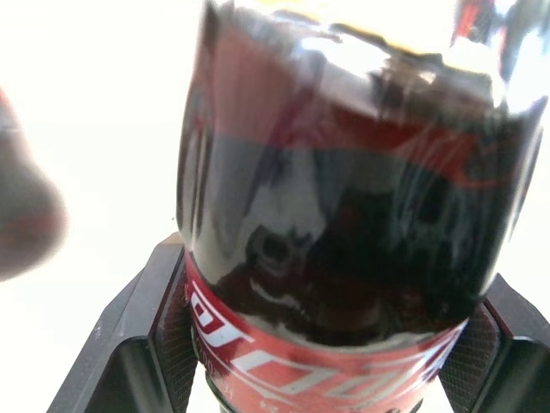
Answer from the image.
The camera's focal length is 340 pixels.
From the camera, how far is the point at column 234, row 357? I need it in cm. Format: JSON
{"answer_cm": 6.1}
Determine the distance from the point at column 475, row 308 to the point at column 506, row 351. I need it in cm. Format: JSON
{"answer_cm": 0.8}
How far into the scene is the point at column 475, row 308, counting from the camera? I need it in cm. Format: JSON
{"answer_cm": 6.5}
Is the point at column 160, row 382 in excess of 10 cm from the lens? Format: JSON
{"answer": false}
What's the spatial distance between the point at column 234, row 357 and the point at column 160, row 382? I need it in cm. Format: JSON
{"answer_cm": 1.6}
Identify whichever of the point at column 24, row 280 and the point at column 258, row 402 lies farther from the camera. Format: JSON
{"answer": "point at column 24, row 280"}
